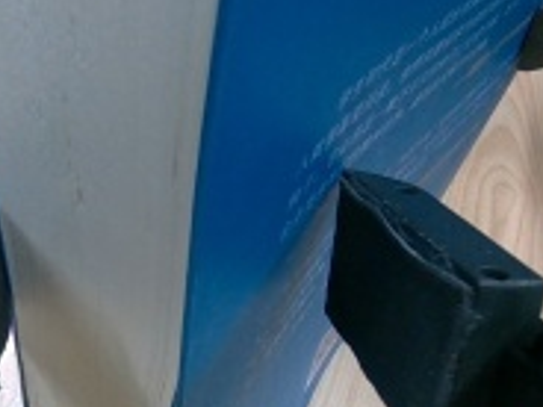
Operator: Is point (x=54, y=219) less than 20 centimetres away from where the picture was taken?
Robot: yes
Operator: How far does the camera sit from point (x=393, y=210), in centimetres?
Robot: 9.6 centimetres
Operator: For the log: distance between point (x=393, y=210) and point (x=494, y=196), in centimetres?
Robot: 24.9 centimetres
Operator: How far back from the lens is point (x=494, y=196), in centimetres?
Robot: 33.0 centimetres
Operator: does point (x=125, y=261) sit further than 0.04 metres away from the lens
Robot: yes
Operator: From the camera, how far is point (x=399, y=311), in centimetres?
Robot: 9.2 centimetres
